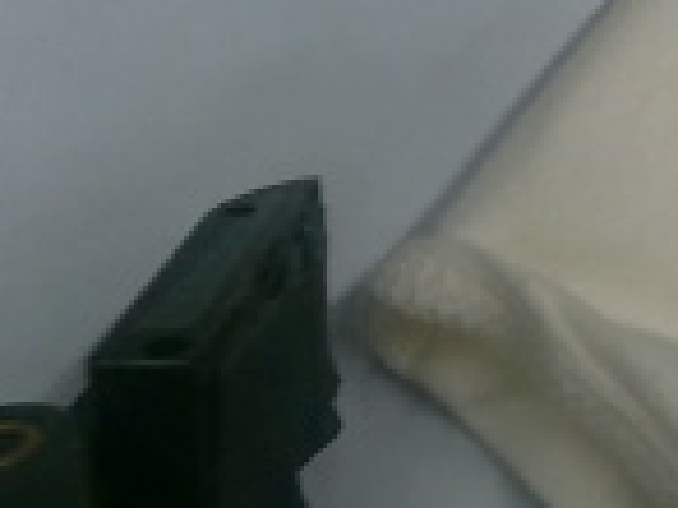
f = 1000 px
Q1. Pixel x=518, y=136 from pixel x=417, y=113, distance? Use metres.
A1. approx 0.012 m

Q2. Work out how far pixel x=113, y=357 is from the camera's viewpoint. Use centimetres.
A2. That's 7.0 cm.

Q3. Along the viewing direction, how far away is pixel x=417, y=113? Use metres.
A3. 0.119 m, roughly.

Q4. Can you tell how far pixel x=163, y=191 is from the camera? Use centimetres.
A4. 11.8 cm from the camera.

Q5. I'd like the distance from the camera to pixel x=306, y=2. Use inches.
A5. Depth: 5.0 in.

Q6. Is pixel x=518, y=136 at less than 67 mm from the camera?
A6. No

